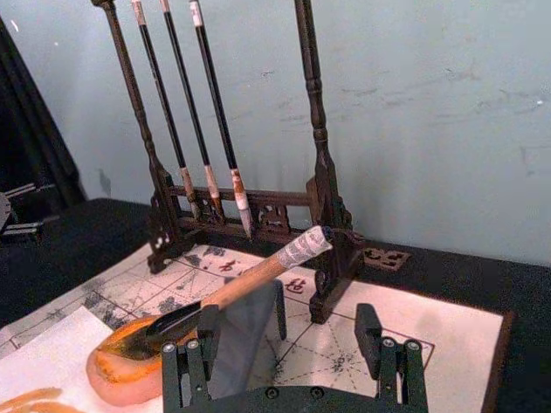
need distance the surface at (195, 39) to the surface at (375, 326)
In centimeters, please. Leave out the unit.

47.0

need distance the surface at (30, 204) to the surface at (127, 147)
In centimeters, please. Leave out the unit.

38.8

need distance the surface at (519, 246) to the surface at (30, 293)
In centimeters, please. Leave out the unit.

61.8

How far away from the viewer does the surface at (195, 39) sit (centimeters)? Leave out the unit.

48.3

